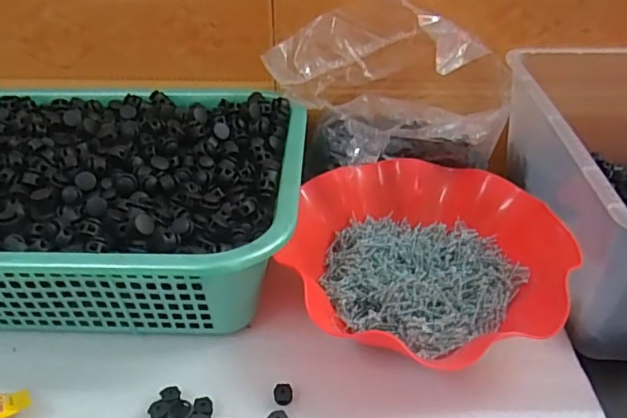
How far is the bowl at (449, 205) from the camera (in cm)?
44.2
